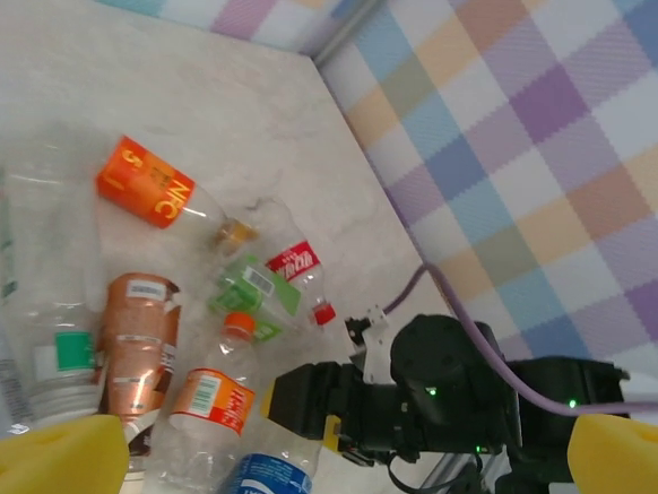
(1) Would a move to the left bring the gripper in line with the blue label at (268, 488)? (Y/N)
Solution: Y
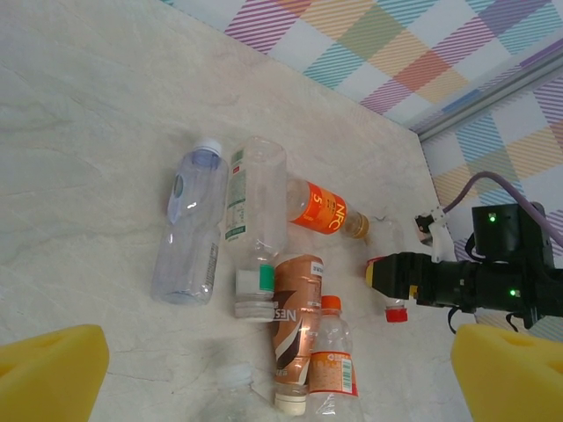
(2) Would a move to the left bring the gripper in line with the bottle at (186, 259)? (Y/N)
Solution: Y
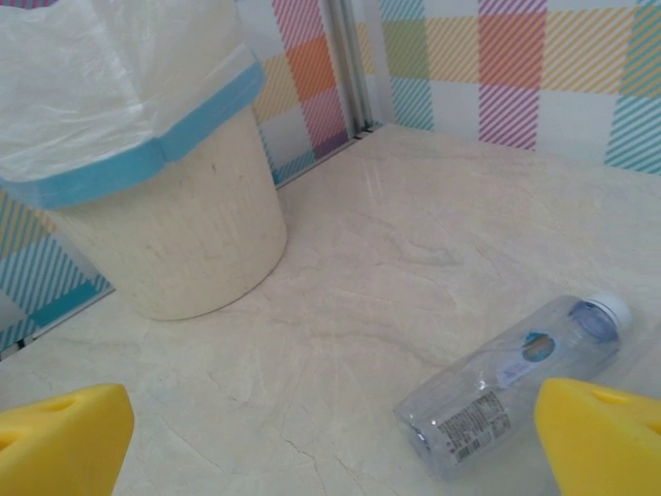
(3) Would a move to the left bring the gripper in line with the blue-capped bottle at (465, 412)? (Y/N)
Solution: N
